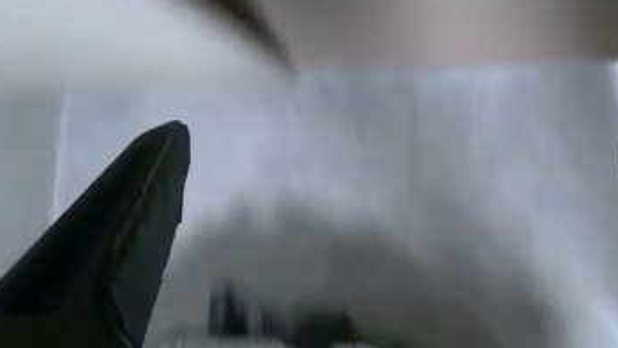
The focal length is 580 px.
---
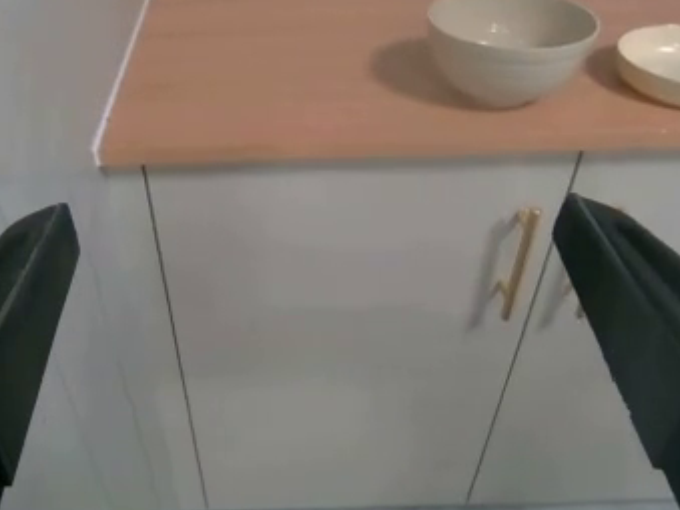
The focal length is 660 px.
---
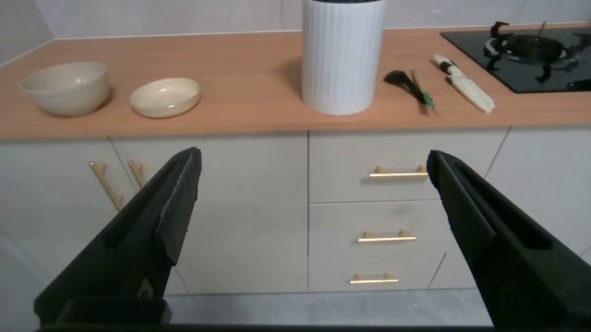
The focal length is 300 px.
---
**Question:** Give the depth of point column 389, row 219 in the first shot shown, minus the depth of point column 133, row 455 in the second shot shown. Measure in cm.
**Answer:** 12.6 centimetres

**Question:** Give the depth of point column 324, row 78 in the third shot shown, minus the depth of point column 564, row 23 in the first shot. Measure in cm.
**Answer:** -7.8 centimetres

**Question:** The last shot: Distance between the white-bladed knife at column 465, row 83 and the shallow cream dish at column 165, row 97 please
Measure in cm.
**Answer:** 62.7 centimetres

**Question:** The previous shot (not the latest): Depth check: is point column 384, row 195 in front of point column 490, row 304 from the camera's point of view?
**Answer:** yes

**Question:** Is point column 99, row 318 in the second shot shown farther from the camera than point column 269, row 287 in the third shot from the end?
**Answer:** no

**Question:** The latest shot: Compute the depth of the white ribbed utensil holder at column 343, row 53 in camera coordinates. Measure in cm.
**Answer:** 48.5 centimetres

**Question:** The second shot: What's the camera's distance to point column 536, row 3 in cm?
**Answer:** 64.3 centimetres

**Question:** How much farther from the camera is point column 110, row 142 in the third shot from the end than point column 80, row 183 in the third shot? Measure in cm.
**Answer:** 28.9 centimetres

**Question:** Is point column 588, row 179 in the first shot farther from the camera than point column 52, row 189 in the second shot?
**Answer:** yes

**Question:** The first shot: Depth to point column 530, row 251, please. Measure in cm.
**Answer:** 70.3 centimetres

